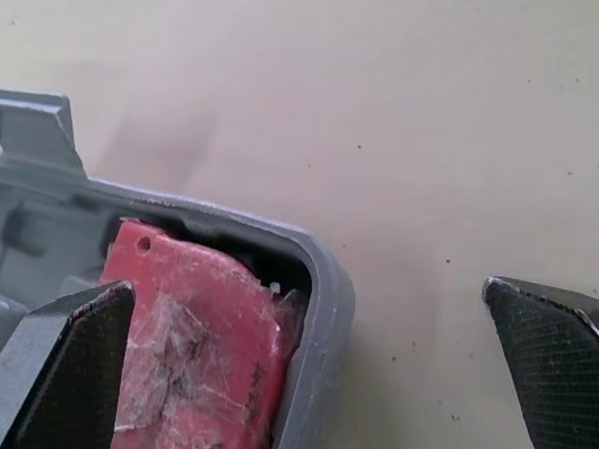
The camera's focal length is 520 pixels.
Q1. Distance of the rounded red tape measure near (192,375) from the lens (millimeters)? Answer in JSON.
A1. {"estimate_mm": 99}

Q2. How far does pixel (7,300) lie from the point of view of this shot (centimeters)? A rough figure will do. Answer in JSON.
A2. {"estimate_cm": 15}

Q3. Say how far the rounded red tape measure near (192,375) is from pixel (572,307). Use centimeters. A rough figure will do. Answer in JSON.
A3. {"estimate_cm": 7}

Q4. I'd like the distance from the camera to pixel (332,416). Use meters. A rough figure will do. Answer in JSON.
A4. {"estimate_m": 0.10}

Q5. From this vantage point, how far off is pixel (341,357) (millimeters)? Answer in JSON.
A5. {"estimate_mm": 102}

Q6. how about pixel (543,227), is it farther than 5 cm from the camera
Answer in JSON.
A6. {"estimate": true}

